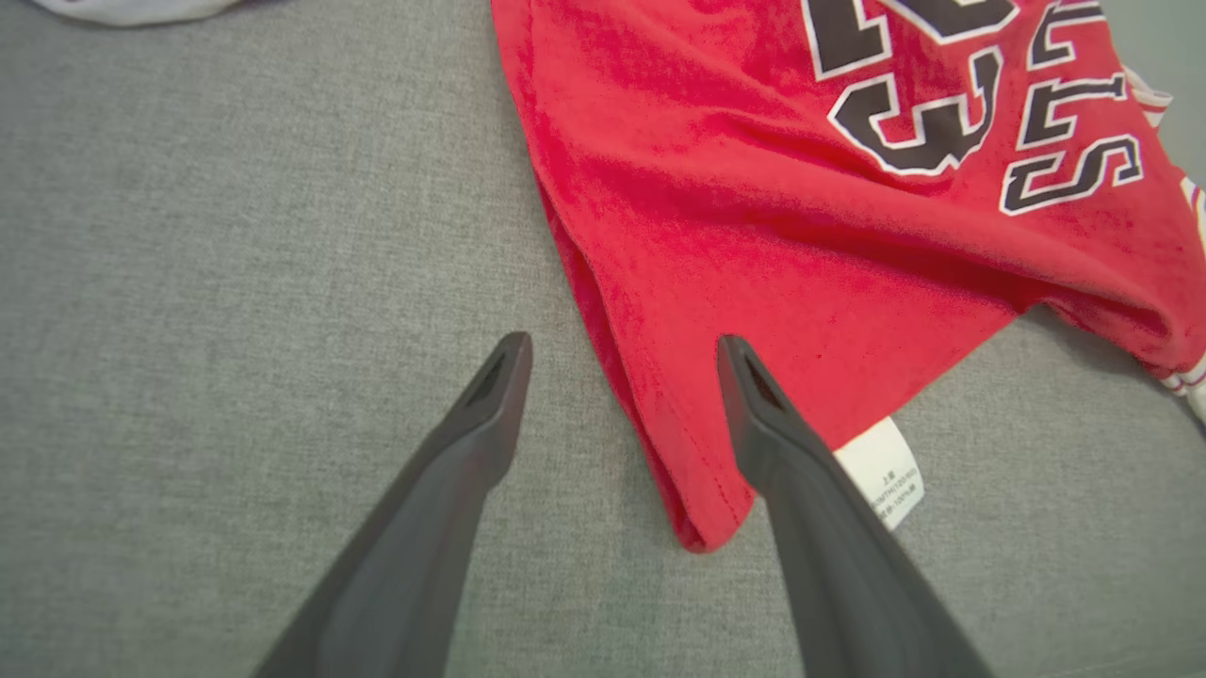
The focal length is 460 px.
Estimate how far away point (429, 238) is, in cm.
14.4
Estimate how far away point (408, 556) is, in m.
0.061
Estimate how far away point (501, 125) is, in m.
0.163
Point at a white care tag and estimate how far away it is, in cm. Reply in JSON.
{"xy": [882, 471], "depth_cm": 15.2}
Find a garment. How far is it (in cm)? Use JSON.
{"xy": [801, 236], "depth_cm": 16.9}
